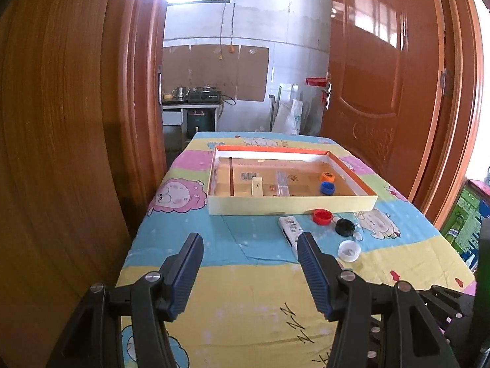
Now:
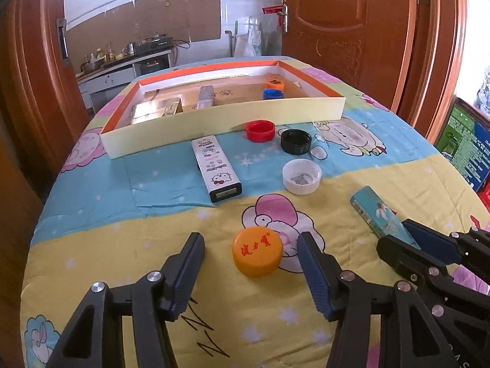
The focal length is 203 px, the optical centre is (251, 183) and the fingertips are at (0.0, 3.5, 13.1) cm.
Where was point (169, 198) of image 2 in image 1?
[269, 254]
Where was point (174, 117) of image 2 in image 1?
[267, 199]
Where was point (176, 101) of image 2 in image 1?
[260, 180]
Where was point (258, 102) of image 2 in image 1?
[322, 198]
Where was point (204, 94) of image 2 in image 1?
[281, 180]
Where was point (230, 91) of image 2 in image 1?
[295, 177]
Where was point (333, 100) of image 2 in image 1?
[369, 198]
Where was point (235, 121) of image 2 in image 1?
[306, 208]
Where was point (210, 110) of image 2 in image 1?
[292, 199]
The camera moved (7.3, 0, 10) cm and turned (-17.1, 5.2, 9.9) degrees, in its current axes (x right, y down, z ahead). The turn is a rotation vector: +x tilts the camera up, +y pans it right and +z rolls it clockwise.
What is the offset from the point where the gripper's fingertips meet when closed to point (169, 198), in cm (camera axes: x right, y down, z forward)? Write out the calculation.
Match in image 1: (269, 254)
Lens distortion: too large to triangulate
Estimated depth ~ 14.9 cm
Right of the camera ~ -6.5 cm
Down from the camera ~ 1.1 cm
From the fingertips = (right, down, depth) - fingertips = (-6.5, 1.1, 14.9) - (0.0, 3.5, 13.1) = (-6.5, -2.4, 1.8) cm
Would the fingertips close on that exact spot? no
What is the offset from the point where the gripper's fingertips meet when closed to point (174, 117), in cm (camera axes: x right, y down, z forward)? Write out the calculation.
Match in image 1: (267, 199)
Lens distortion: too large to triangulate
Estimated depth ~ 18.5 cm
Right of the camera ~ -7.8 cm
Down from the camera ~ -6.6 cm
From the fingertips = (right, down, depth) - fingertips = (-7.8, -6.6, 18.5) - (0.0, 3.5, 13.1) = (-7.8, -10.1, 5.4) cm
Would the fingertips close on that exact spot? no
